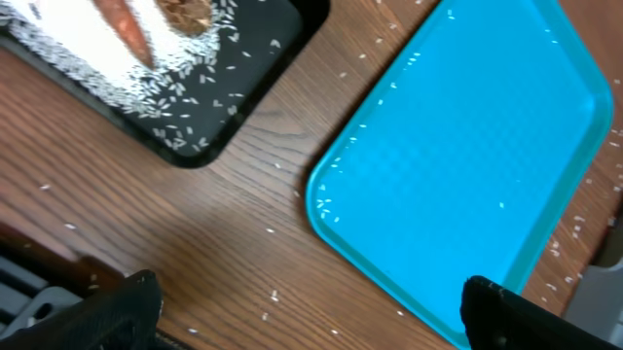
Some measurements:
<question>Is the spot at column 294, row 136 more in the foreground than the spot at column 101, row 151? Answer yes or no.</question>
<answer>No</answer>
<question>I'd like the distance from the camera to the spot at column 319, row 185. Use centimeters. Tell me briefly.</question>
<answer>That's 29.4 cm.</answer>
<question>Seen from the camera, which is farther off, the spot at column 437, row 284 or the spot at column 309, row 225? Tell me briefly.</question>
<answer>The spot at column 437, row 284 sits farther back.</answer>
